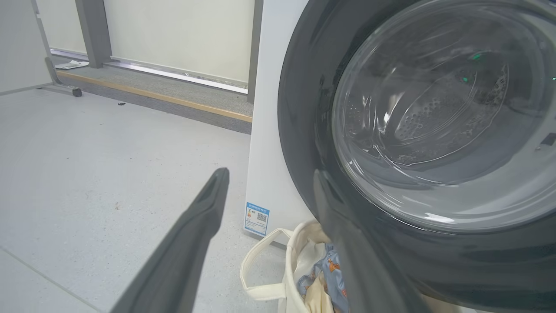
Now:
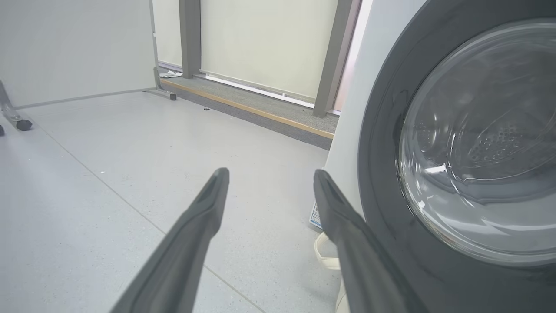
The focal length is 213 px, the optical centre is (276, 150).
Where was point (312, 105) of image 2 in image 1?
[246, 90]
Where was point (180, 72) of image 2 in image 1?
[86, 61]
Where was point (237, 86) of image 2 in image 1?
[159, 74]
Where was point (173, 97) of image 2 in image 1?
[76, 93]
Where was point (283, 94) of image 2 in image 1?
[212, 79]
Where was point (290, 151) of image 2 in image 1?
[225, 144]
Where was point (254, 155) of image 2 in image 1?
[181, 155]
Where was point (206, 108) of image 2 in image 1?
[121, 102]
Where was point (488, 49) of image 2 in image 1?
[411, 12]
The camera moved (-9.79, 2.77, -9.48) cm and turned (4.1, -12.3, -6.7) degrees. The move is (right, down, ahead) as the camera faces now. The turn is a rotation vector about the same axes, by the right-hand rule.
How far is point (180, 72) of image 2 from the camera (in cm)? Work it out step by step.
Match in image 1: (86, 61)
Lens distortion: too large to triangulate
Estimated depth ≈ 187.8 cm
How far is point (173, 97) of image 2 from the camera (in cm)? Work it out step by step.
Match in image 1: (76, 93)
Lens distortion: too large to triangulate
Estimated depth ≈ 158.9 cm
